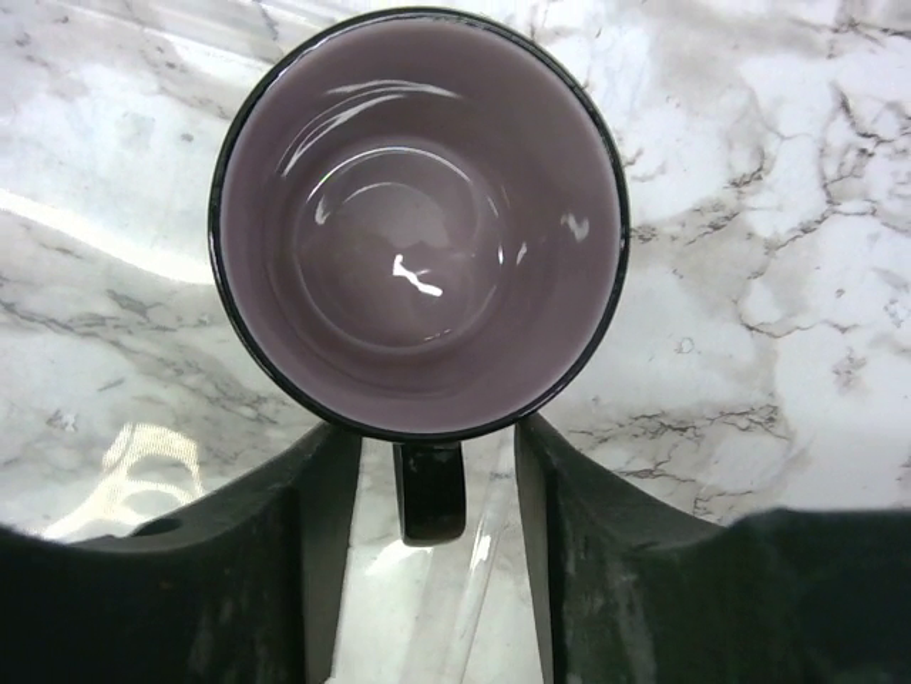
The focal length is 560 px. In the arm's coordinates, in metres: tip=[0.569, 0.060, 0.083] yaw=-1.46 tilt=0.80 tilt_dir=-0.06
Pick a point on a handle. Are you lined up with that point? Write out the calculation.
Handle: at (429, 470)
Spot straight below the gripper: (438, 419)
Offset right in the image: about -0.003 m
Offset up in the image: about -0.012 m
Image right, in the arm's axes = (cos(yaw), sin(yaw)) = (cos(-1.46), sin(-1.46)) = (0.111, -0.994)
Image up, in the arm's axes = (-sin(yaw), cos(yaw)) = (0.994, 0.111)
Move = offset right * image right + offset up * image up = -0.003 * (0.111, -0.994) + (-0.012) * (0.994, 0.111) = (-0.012, 0.002) m
Target = tip + move = (0.569, 0.060) + (-0.012, 0.002) = (0.557, 0.062) m
Length of the move = sqrt((-0.012)^2 + 0.002^2) = 0.012 m
Lined up (within 0.02 m)? 0.012 < 0.02, so yes
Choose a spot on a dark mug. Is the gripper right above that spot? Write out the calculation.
Dark mug: at (419, 213)
Spot straight below the gripper: (438, 419)
Offset right in the image: about -0.003 m
Offset up in the image: about 0.056 m
Image right, in the arm's axes = (cos(yaw), sin(yaw)) = (cos(-1.46), sin(-1.46)) = (0.111, -0.994)
Image up, in the arm's axes = (-sin(yaw), cos(yaw)) = (0.994, 0.111)
Move = offset right * image right + offset up * image up = -0.003 * (0.111, -0.994) + 0.056 * (0.994, 0.111) = (0.055, 0.009) m
Target = tip + move = (0.569, 0.060) + (0.055, 0.009) = (0.624, 0.069) m
Length of the move = sqrt(0.055^2 + 0.009^2) = 0.056 m
Lined up (within 0.02 m)? 0.056 >= 0.02, so no
